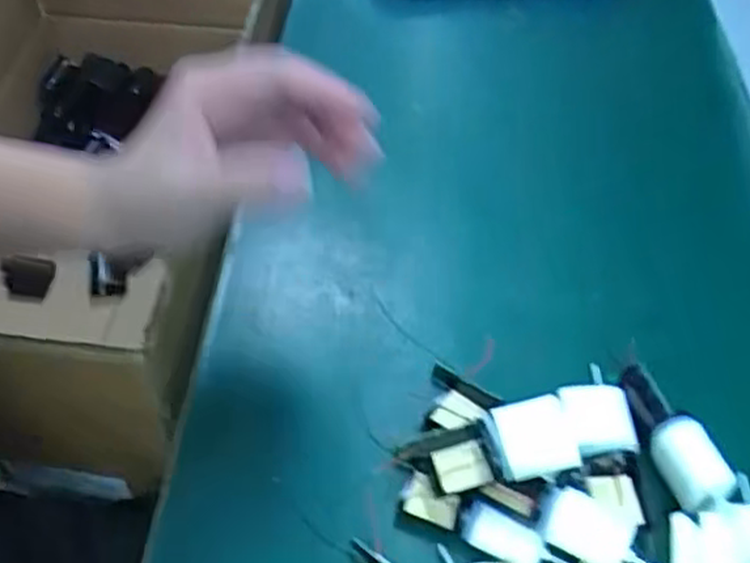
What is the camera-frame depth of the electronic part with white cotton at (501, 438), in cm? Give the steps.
Edge pixels: (397, 460), (568, 417)
Actual size across the line of sight ≈ 9.1 cm
Size in the image = √((568 − 397)² + (460 − 417)²) = 176 px
Focal length ≈ 750 px
Distance from the camera = focal length × actual size / size in the image = 750 × 9.1 / 176 = 38.8 cm
